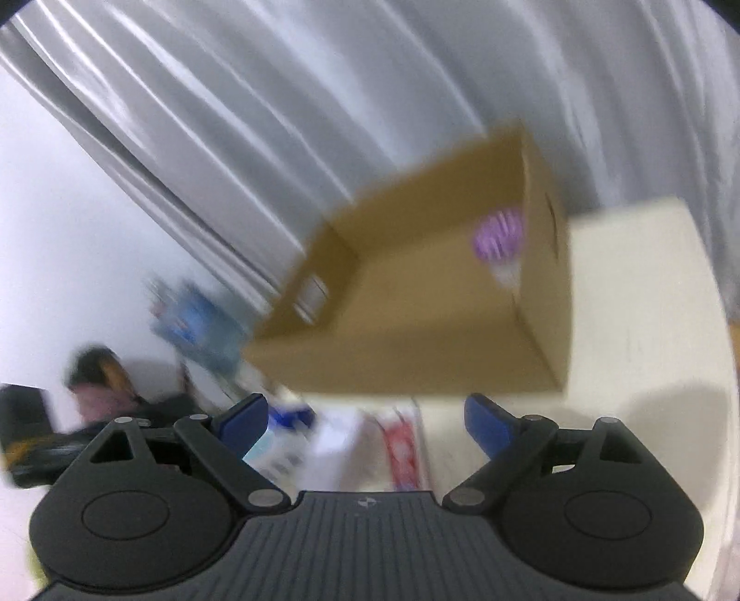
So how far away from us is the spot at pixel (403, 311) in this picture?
roughly 0.428 metres
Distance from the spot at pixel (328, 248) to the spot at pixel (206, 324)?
roughly 0.710 metres
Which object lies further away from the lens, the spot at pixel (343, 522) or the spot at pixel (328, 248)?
the spot at pixel (328, 248)
